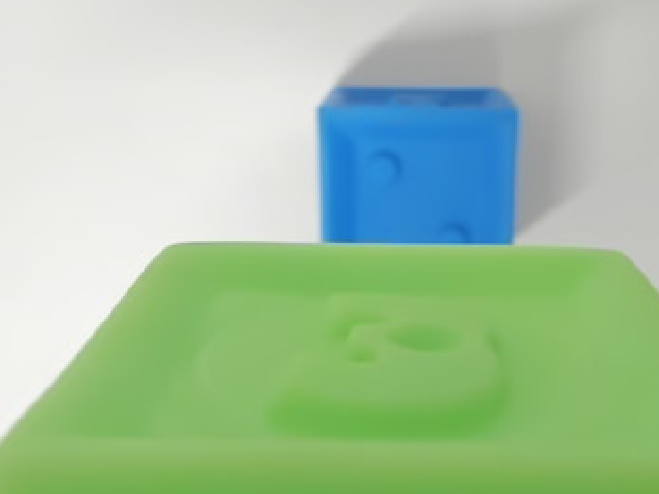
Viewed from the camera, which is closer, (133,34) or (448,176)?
(448,176)

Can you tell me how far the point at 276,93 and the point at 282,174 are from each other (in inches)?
1.02

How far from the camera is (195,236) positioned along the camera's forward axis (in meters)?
0.323

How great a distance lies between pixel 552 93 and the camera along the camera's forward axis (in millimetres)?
300

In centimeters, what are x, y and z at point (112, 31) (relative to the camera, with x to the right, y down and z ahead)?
(-6.7, -6.7, 30.7)

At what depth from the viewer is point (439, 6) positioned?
296 millimetres

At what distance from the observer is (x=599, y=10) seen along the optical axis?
292mm

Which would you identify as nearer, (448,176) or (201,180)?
(448,176)

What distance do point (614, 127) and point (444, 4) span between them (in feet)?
0.218

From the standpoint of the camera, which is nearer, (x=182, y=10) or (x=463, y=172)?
(x=463, y=172)

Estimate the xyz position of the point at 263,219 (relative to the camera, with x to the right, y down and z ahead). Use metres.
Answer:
(-0.022, -0.009, 0.319)

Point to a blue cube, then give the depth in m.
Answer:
(420, 164), 0.260 m

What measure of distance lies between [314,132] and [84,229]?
0.274ft

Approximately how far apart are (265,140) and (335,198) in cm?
5.5

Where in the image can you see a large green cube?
[395, 470]

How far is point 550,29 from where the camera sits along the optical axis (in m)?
0.295

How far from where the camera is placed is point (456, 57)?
300mm

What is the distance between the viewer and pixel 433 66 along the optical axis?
0.988 ft

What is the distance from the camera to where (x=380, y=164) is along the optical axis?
0.261 m
